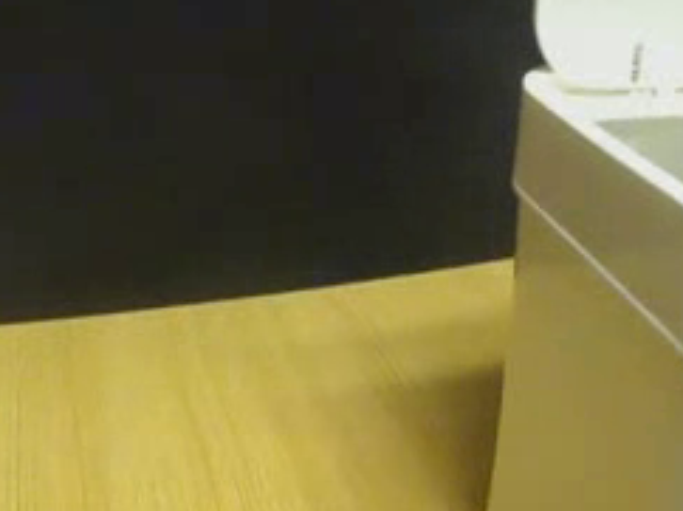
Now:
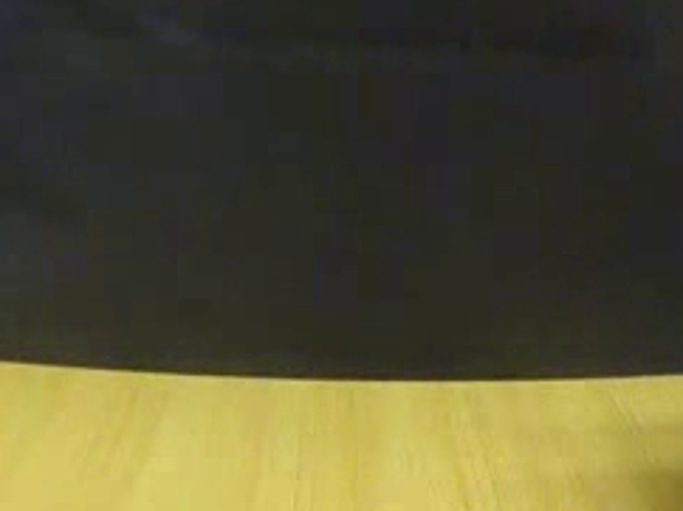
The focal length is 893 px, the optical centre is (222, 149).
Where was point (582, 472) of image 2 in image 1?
[322, 394]
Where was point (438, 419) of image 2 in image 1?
[162, 353]
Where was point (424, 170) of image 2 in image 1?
[92, 89]
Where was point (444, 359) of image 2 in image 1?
[154, 288]
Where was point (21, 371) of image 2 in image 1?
out of view
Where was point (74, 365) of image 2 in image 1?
out of view
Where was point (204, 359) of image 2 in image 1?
out of view
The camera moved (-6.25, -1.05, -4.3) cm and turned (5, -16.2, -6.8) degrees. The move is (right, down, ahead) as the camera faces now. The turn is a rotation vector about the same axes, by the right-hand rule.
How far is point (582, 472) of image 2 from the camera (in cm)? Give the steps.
Same point in image 1: (322, 394)
Lens distortion: too large to triangulate
Depth ≈ 60.4 cm
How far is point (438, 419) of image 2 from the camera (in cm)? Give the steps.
Same point in image 1: (162, 353)
Lens distortion: too large to triangulate
Depth ≈ 68.4 cm
